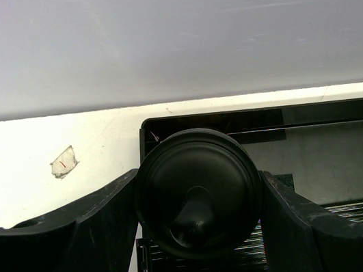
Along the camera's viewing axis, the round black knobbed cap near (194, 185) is 4.6 inches out.
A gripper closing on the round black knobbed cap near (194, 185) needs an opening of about 2.3 inches.
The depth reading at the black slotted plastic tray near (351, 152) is 9.4 inches.
